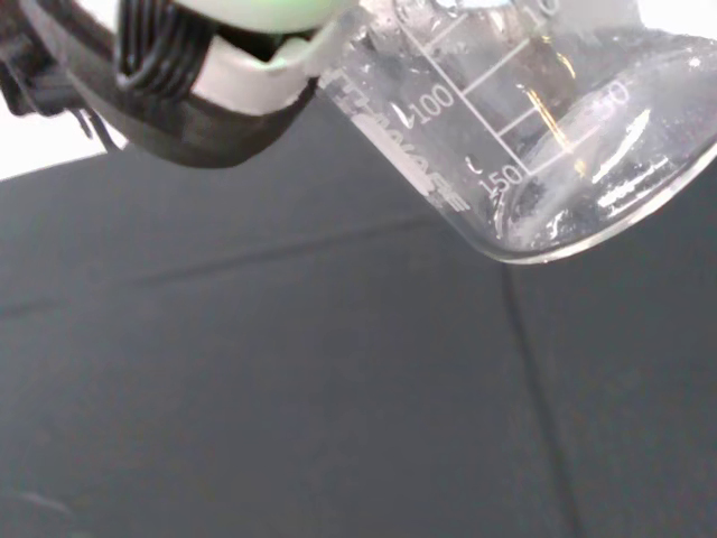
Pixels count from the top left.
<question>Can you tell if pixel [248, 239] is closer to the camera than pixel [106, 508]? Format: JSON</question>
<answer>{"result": false}</answer>
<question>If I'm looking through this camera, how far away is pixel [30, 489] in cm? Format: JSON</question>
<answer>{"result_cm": 41.7}</answer>
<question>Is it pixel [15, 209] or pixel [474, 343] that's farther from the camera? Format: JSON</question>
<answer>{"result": "pixel [15, 209]"}</answer>
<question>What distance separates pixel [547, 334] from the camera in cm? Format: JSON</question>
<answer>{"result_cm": 39.7}</answer>
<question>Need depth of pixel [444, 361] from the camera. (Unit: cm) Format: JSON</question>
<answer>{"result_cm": 40.3}</answer>
